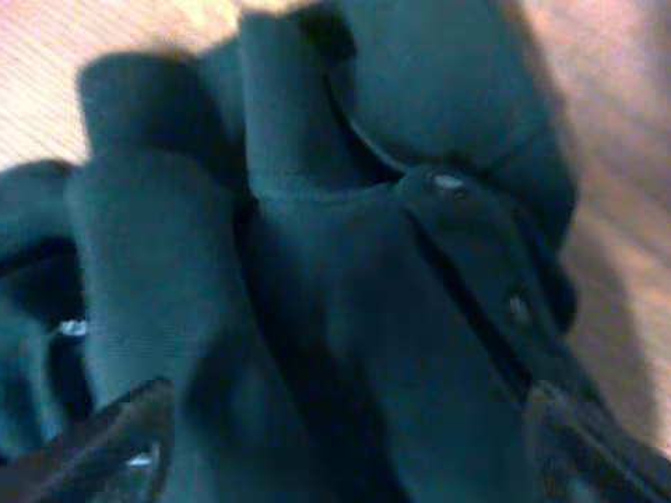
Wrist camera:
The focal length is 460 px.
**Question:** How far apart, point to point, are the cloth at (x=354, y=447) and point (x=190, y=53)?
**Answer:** about 16.8 cm

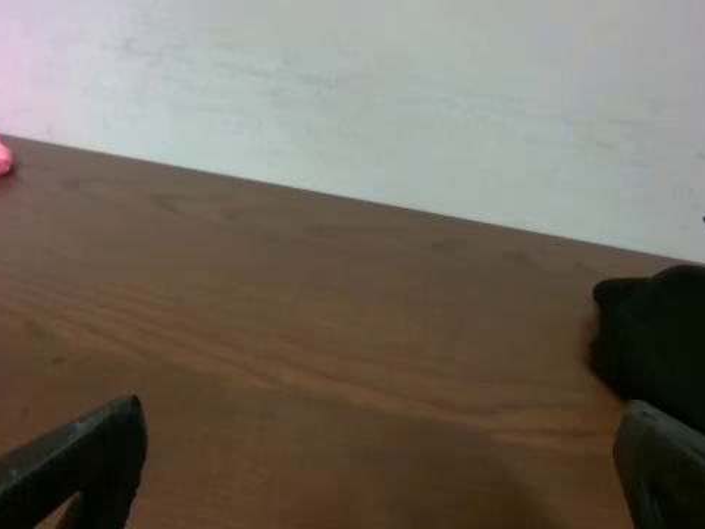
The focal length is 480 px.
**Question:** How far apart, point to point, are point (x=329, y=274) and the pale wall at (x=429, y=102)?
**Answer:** about 24.5 cm

